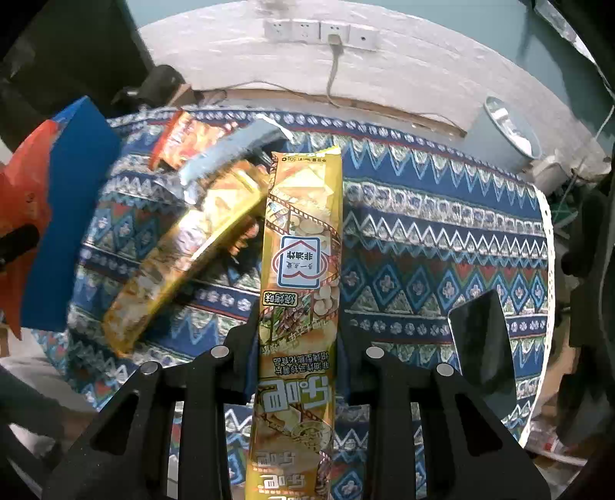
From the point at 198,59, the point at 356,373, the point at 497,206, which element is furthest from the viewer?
the point at 198,59

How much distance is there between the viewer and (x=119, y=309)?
0.170m

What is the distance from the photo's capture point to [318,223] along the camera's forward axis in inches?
4.29

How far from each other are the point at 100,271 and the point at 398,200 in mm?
337

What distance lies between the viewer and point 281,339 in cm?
9.1

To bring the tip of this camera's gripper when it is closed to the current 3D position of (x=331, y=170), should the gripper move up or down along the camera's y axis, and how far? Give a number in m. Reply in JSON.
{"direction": "up", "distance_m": 0.079}

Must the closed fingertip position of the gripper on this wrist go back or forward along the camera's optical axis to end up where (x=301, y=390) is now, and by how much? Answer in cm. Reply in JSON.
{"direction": "back", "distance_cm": 4.6}

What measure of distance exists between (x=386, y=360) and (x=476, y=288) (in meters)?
0.207

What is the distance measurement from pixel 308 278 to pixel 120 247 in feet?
0.764

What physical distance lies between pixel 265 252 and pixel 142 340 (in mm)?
191

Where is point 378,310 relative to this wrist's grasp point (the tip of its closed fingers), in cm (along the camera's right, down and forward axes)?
(7.4, 2.1, 7.7)

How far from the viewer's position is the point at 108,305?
192 millimetres

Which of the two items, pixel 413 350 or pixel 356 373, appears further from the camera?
pixel 413 350

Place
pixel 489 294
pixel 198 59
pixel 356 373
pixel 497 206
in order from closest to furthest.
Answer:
pixel 356 373, pixel 489 294, pixel 497 206, pixel 198 59

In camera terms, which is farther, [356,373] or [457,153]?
[457,153]

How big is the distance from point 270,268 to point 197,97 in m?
1.021

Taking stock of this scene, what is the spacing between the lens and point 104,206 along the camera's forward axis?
0.221 metres

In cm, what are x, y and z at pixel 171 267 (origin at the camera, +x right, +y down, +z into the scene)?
(-10.1, 1.5, 17.1)

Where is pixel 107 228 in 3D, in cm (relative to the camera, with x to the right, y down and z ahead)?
(-22.5, -2.4, 21.3)

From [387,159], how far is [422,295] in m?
0.146

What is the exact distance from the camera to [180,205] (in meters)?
0.233

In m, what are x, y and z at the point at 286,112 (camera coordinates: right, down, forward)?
(-0.013, -0.159, 0.244)

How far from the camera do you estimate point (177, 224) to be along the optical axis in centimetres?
17.7

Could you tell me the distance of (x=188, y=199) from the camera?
164mm

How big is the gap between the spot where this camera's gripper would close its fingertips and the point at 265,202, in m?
0.093

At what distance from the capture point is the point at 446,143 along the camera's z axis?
0.694 metres
